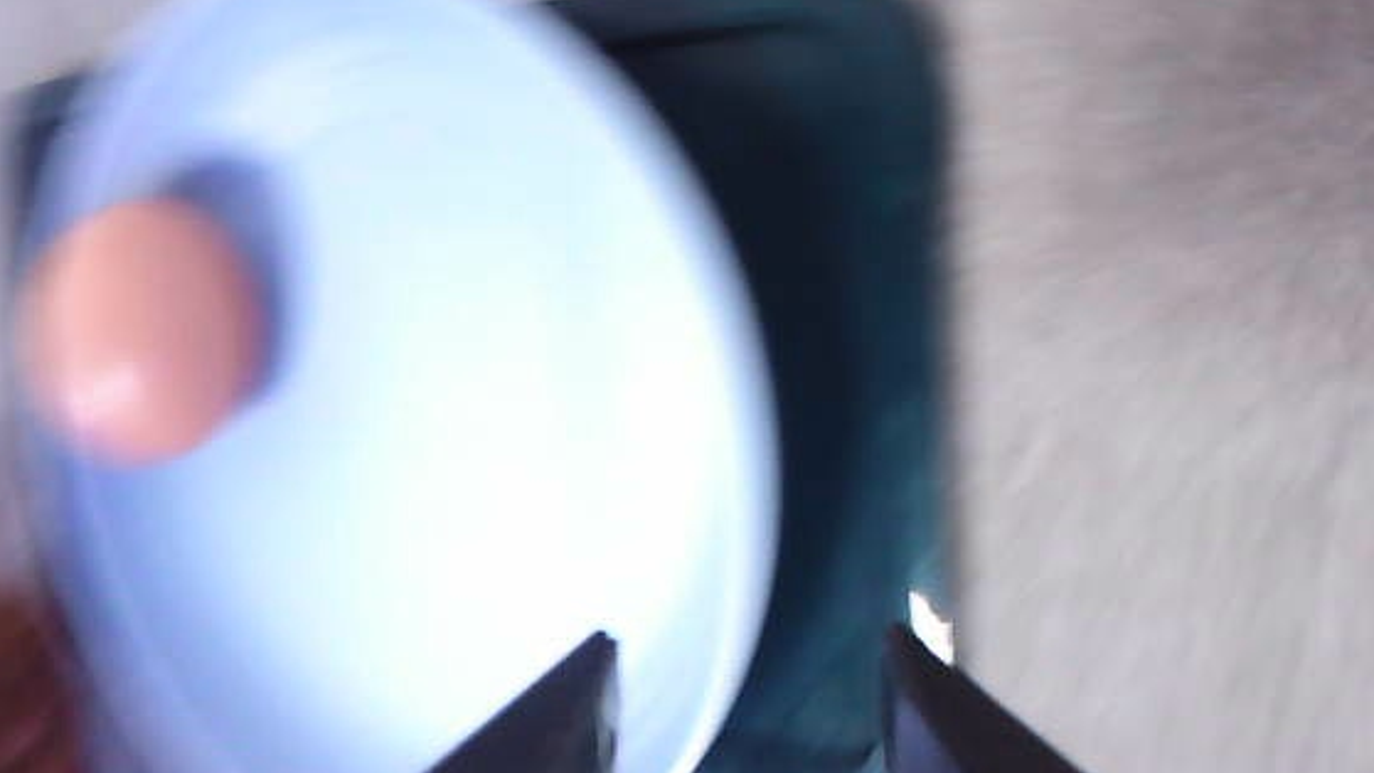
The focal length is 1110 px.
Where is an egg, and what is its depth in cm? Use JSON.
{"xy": [141, 316], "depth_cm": 24.4}
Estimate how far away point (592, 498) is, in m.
0.24
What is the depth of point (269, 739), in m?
0.27
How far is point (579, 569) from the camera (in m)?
0.24
